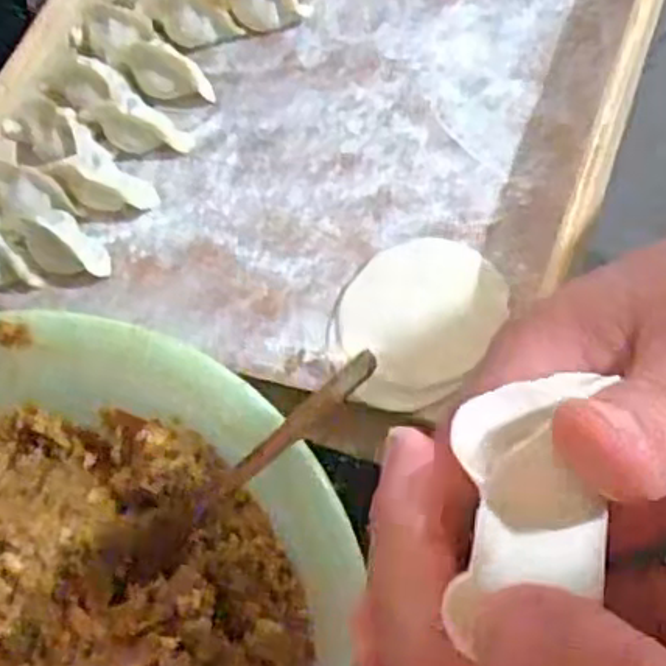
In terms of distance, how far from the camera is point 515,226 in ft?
1.48

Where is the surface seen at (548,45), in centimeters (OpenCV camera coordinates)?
(12.3, -16.5, 50.7)

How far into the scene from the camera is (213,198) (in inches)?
19.82

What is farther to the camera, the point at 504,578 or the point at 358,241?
the point at 358,241

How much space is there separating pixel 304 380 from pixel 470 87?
192 mm

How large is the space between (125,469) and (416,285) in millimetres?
159

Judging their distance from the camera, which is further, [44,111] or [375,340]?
[44,111]

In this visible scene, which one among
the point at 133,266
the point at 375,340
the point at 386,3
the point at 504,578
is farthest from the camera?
the point at 386,3

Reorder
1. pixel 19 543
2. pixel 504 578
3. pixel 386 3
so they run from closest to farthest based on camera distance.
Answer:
pixel 504 578, pixel 19 543, pixel 386 3

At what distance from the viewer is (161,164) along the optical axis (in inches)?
20.38

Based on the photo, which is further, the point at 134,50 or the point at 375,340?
the point at 134,50

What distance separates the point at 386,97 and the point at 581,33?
0.390 feet

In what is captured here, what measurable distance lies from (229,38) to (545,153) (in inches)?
8.06

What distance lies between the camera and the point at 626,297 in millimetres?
201

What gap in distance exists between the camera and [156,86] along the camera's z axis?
1.741 ft

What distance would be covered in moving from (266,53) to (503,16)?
142 mm

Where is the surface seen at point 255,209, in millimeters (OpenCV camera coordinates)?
(-40, -67, 493)

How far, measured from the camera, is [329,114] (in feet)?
1.67

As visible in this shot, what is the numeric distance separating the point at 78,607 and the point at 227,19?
336 mm

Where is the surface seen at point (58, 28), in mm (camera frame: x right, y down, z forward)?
(-162, -182, 558)

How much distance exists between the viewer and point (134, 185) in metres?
0.50

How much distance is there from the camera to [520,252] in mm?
442

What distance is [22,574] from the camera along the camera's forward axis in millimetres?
364
